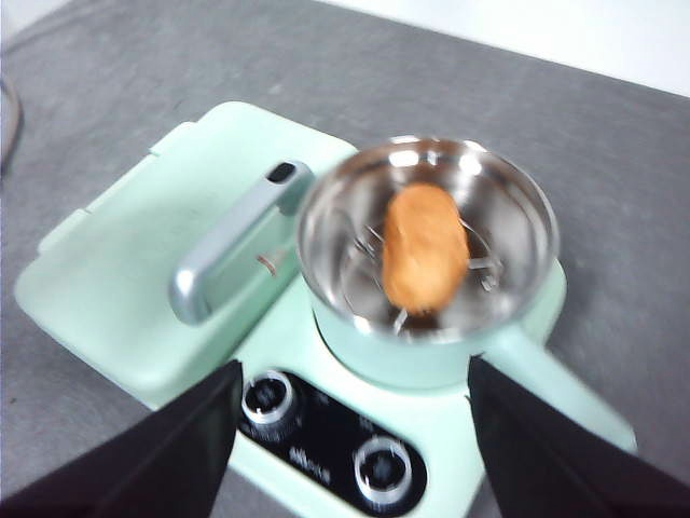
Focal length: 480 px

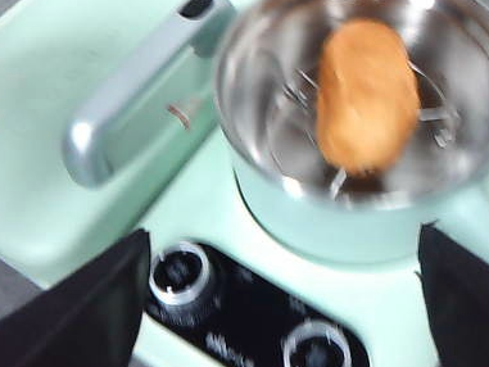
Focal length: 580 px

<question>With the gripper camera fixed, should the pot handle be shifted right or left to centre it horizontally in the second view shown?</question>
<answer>left</answer>
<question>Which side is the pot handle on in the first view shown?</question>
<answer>right</answer>
